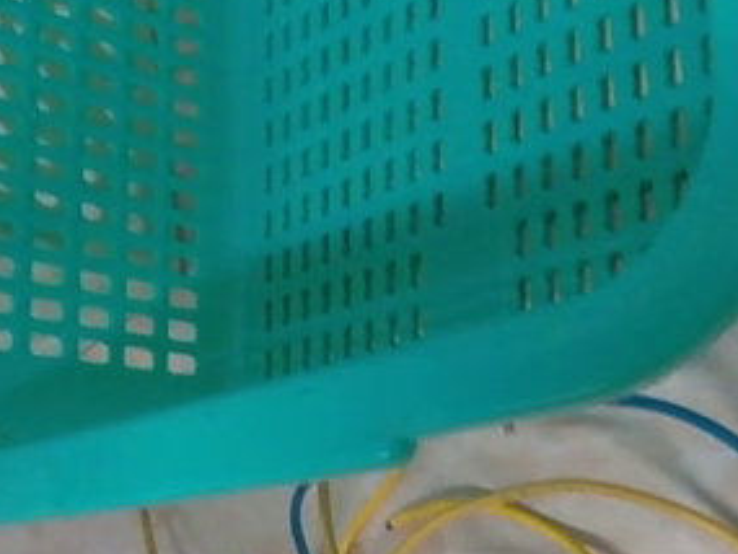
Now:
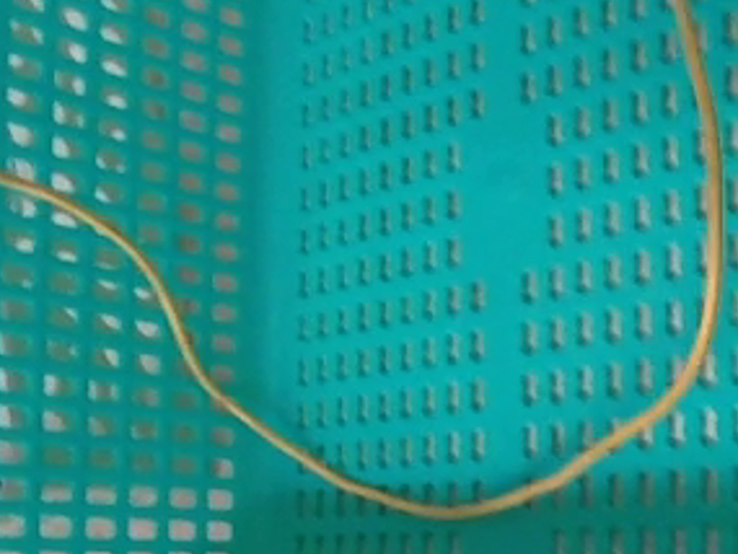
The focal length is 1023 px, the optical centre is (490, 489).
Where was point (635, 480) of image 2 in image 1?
[600, 145]
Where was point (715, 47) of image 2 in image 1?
out of view
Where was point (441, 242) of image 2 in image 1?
out of view
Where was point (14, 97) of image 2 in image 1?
out of view
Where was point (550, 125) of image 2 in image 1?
out of view
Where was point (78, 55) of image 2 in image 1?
out of view
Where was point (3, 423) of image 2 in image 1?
out of view
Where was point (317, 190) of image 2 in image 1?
out of view
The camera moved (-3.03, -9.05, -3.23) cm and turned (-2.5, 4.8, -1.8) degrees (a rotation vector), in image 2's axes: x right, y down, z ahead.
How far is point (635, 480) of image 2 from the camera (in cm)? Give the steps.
Same point in image 1: (600, 145)
Lens distortion: small
Without the rotation = (600, 145) rotated by (2.5, -4.8, 1.8) degrees = (526, 99)
Shift in y = 99 - 480 = -381 px
Pixels from centre = 99 - 489 = -390 px
Depth = (focal length * move down - pixels from centre * move ahead) / shift = (1023 * (-9.05) - (-390) * (-3.23)) / (-381) = (-9258.15 - 1259.7) / (-381) = -10517.85 / (-381) = 27.6 cm
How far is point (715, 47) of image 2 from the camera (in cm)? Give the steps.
Same point in image 1: out of view, so can't triangulate
Depth by eye ≈ 27.1 cm
